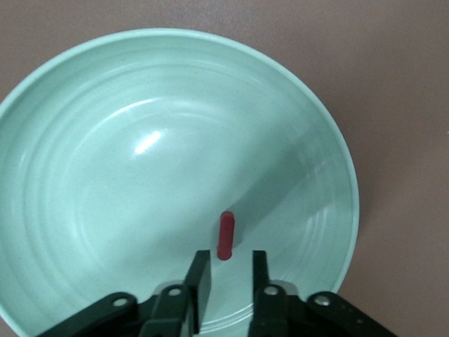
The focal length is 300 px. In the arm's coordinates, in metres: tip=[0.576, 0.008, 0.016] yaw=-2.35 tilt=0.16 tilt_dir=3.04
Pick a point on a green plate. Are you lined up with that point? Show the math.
Green plate: at (93, 120)
Going straight down, the gripper lands at: (230, 258)
Offset right in the image ≈ -0.072 m
Offset up in the image ≈ 0.081 m
Image right, in the arm's axes = (cos(yaw), sin(yaw)) = (cos(-2.35), sin(-2.35)) = (-0.703, -0.711)
Image up, in the arm's axes = (-sin(yaw), cos(yaw)) = (0.711, -0.703)
Move = offset right × image right + offset up × image up = -0.072 × (-0.703, -0.711) + 0.081 × (0.711, -0.703) = (0.108, -0.006) m
Goal = tip + move = (0.576, 0.008) + (0.108, -0.006) = (0.684, 0.002) m
Length of the move = √(0.108² + (-0.006)²) = 0.108 m
Lined up (within 0.02 m)? 0.108 ≥ 0.02, so no
